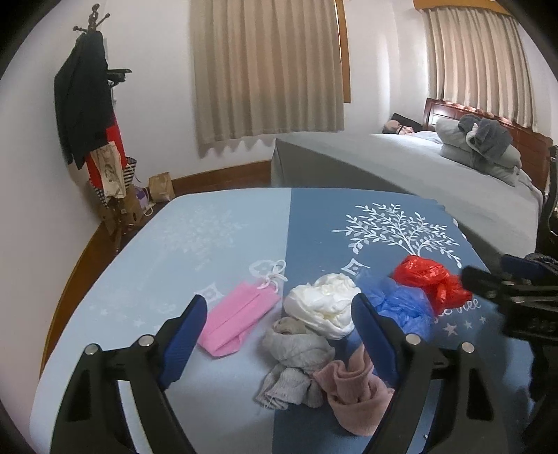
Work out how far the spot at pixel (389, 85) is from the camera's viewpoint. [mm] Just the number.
2049
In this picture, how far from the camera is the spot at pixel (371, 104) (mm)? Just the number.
2125
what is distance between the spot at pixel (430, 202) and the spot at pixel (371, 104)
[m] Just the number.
2.515
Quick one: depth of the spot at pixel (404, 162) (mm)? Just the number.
819
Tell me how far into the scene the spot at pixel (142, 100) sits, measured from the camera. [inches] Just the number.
50.8
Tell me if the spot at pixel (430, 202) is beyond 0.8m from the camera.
No.
